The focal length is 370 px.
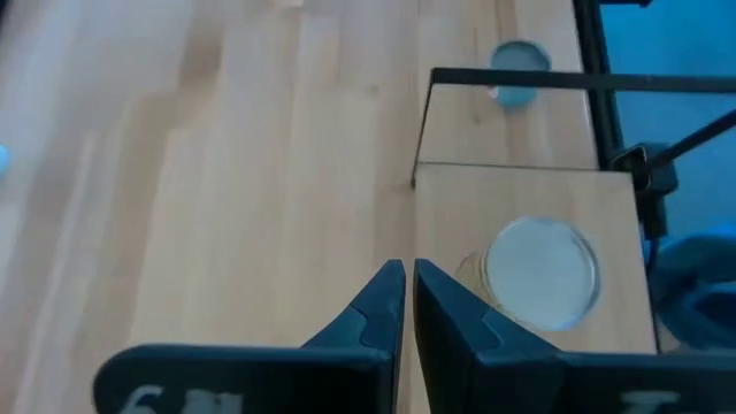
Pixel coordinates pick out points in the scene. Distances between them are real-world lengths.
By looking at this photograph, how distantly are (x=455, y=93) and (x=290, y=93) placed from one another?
0.189 meters

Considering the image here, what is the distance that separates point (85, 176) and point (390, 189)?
1.099 feet

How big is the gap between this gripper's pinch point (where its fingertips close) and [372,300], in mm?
35

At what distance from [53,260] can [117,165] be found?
4.56 inches

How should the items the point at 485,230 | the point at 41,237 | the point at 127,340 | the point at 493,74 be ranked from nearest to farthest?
the point at 493,74 → the point at 485,230 → the point at 127,340 → the point at 41,237

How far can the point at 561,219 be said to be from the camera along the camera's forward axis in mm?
328

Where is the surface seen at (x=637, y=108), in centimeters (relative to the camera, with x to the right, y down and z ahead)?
(29.2, -11.1, 40.3)

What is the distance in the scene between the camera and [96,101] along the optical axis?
1.418ft

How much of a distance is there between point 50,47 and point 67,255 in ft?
0.891

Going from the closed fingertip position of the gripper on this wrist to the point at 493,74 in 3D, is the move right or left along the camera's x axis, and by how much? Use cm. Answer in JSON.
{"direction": "right", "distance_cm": 6.2}

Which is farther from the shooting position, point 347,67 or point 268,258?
point 347,67

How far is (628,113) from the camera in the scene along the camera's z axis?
15.86 inches

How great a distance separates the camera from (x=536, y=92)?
41.6 centimetres

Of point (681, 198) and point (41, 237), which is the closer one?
point (681, 198)

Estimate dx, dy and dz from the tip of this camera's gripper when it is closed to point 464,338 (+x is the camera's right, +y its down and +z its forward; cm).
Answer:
(0.5, 0.2, -4.7)

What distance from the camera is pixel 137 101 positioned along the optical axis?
430mm

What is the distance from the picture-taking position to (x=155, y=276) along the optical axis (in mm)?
372

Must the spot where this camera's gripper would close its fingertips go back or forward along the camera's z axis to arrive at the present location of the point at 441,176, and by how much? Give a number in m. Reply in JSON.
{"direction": "forward", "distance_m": 0.234}

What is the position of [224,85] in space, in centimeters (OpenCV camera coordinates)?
(-17.1, -14.6, 43.3)

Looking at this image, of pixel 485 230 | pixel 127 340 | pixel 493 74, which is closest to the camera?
pixel 493 74

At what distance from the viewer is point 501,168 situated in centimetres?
34.4

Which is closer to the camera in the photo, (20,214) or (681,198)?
(681,198)

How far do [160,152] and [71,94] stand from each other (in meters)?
0.142

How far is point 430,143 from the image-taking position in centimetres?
40.4

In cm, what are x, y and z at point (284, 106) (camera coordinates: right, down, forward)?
(-9.8, -11.8, 42.2)

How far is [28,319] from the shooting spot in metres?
0.364

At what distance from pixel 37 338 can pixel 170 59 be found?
0.330m
